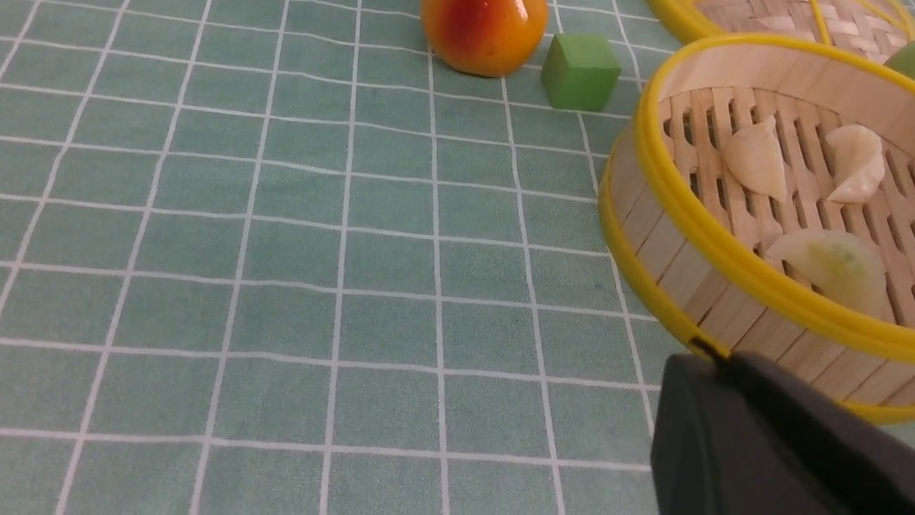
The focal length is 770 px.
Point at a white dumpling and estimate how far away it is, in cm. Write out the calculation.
Pixel: (752, 161)
Opposite edges: (746, 125), (759, 194)
Size in the image = sqrt((759 - 746)^2 + (194 - 125)^2) = 70 px
Real size ≈ 4.0 cm
Depth = focal length * real size / size in the image = 770 * 4.0 / 70 = 44.0 cm
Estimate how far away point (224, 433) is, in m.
0.310
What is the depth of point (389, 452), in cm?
31.6
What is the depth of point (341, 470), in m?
0.307
